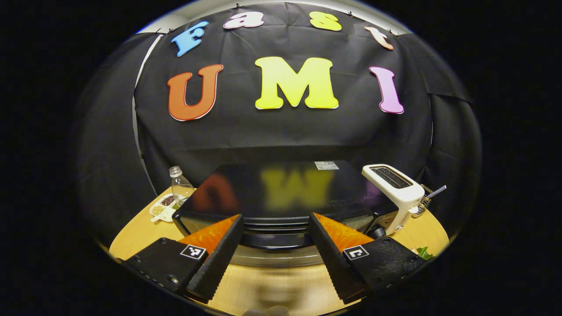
The picture puts the spot at pixel [369, 178] at a depth of 279 mm.
Measured from the camera, the spot at pixel [288, 87] sits behind the spot at pixel [339, 201] by 295 mm.
Comparing the spot at pixel [163, 170] with the spot at pixel [286, 199], the nearer to the camera is the spot at pixel [286, 199].
Of the spot at pixel [367, 73] and the spot at pixel [388, 212], nearest the camera position is the spot at pixel [388, 212].
The distance of the spot at pixel [339, 201] from the spot at pixel [369, 178] is about 186 mm.
